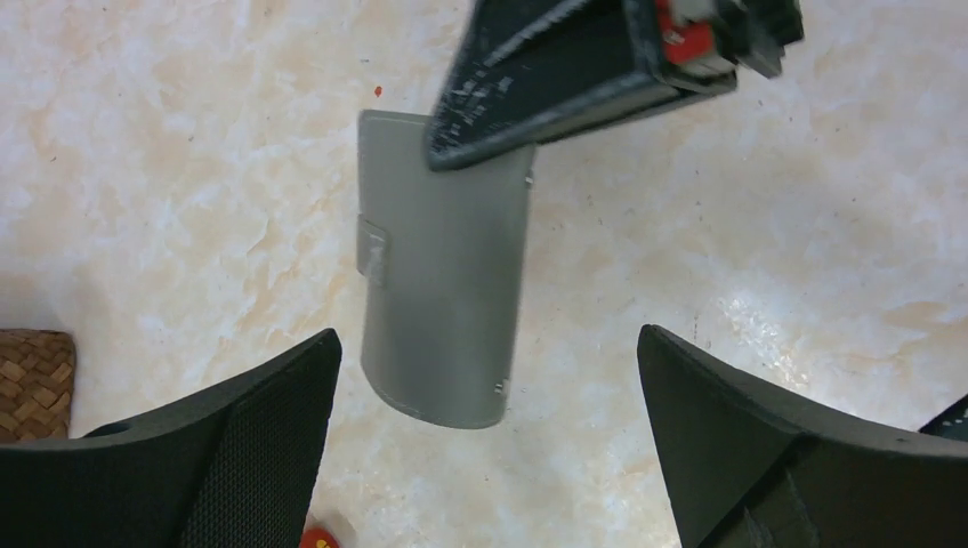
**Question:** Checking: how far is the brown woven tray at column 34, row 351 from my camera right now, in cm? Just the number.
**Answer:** 29.4

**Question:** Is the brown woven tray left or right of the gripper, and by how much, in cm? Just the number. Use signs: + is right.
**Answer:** -27.6

